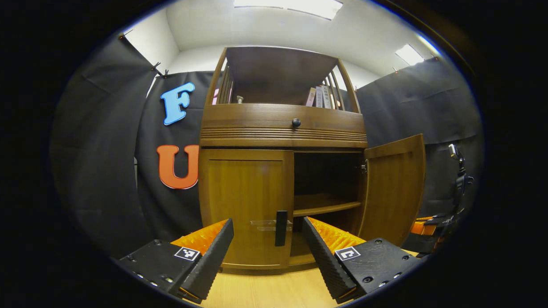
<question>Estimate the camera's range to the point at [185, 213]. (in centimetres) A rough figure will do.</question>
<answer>67 cm or so.</answer>
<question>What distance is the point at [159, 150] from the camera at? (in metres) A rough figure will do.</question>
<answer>About 0.65 m from the camera.</answer>
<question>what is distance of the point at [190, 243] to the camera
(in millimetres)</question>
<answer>The camera is 76 mm from the point at [190, 243].</answer>
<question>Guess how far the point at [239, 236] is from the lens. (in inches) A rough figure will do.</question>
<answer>Looks like 14 in.</answer>
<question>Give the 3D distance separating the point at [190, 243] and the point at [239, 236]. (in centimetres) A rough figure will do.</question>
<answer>Looks like 33 cm.</answer>
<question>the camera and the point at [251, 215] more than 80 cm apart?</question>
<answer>Nope.</answer>
